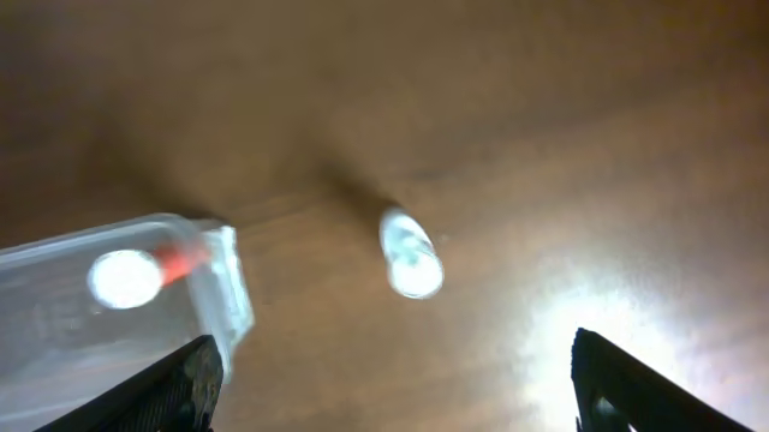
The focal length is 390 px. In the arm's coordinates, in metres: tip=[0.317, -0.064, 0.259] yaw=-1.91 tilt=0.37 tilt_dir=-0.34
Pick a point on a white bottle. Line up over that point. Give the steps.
White bottle: pixel (410, 255)
Where the gripper would land: (382, 251)
Offset right in the picture ≈ 0.016 m
Offset up in the picture ≈ 0.002 m
Picture right, in the arm's axes = (cos(yaw), sin(yaw)) = (cos(-1.91), sin(-1.91)) = (-0.333, -0.943)
Picture up, in the arm's axes = (-sin(yaw), cos(yaw)) = (0.943, -0.333)
Move = offset right * picture right + offset up * picture up = 0.016 * (-0.333, -0.943) + 0.002 * (0.943, -0.333) = (-0.003, -0.016) m
Target = tip + move = (0.317, -0.064) + (-0.003, -0.016) = (0.314, -0.080) m
Length of the move = sqrt((-0.003)^2 + (-0.016)^2) = 0.016 m
Already lined up (within 0.02 m)? 0.016 < 0.02, so yes
